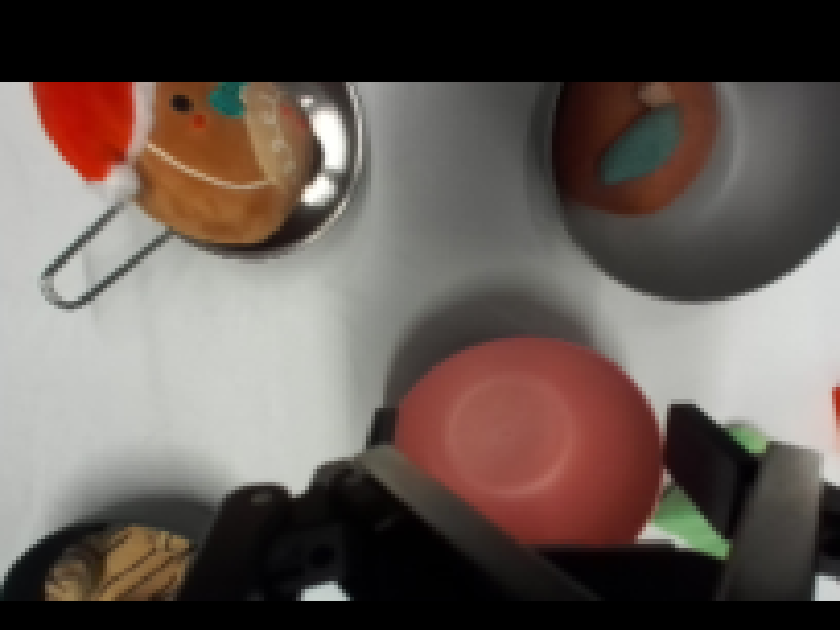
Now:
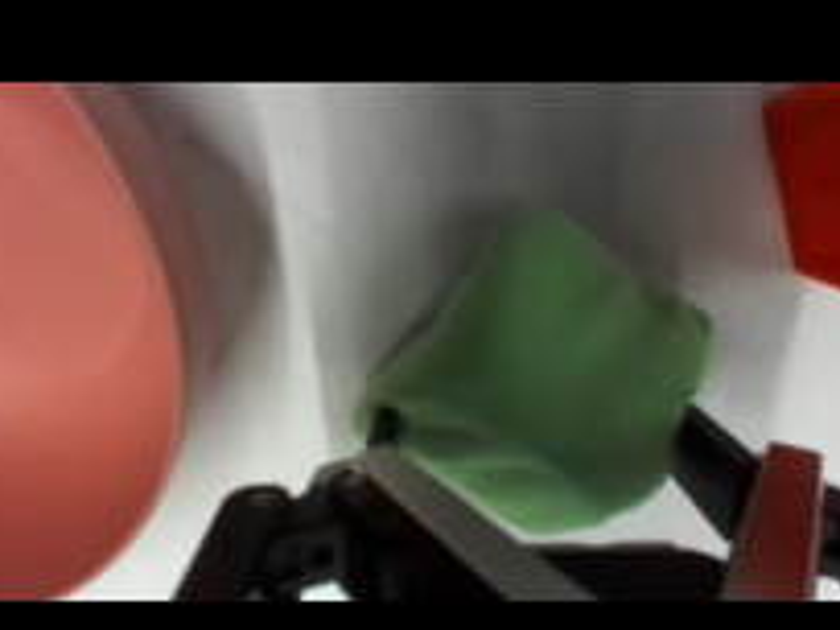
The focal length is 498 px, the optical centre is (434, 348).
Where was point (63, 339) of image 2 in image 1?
[526, 468]
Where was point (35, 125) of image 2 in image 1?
[543, 386]
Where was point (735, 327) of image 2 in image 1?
hidden
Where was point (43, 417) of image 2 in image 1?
[511, 502]
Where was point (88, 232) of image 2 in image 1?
[550, 426]
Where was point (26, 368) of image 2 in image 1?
[505, 480]
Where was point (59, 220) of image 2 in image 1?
[540, 420]
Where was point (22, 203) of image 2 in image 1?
[528, 414]
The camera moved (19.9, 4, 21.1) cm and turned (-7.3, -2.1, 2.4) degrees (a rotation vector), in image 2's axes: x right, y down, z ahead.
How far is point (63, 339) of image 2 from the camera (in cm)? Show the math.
Same point in image 1: (526, 468)
Lens distortion: small
Corrected for the turn = (526, 468) rotated by (7.3, 2.1, -2.4) degrees = (546, 399)
Disparity in x = 546 - 63 = 483 px
Pixels from centre = 546 - 434 = 112 px
Depth = (focal length * move right - pixels from centre * move ahead) / disparity = (498 * 19.9 - 112 * 21.1) / 483 = (9910.2 - 2363.2) / 483 = 7547 / 483 = 15.6 cm
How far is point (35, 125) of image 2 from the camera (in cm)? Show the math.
Same point in image 1: (543, 386)
Lens distortion: small
Corrected for the turn = (543, 386) rotated by (7.3, 2.1, -2.4) degrees = (562, 317)
Disparity in x = 562 - 35 = 527 px
Pixels from centre = 562 - 434 = 128 px
Depth = (focal length * move right - pixels from centre * move ahead) / disparity = (498 * 19.9 - 128 * 21.1) / 527 = (9910.2 - 2700.8) / 527 = 7209.4 / 527 = 13.7 cm
